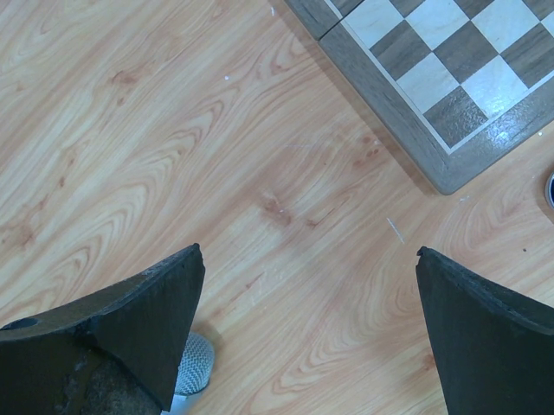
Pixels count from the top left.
[request] Does pixel x=243, y=188 sit beyond the 0.2 m mark from the camera?
[reply] yes
[request] What's the depth to pixel x=75, y=182?
[reply] 0.364 m
[request] From the camera's point of view, which is nearer: pixel x=360, y=332 or pixel x=54, y=134?
[reply] pixel x=360, y=332
[request] What's the range from the camera to pixel x=212, y=398?
[reply] 0.332 m
[request] depth of pixel x=392, y=22
[reply] 0.250 m
[request] What's the distance to pixel x=541, y=149 from the camera position?
[reply] 0.247 m
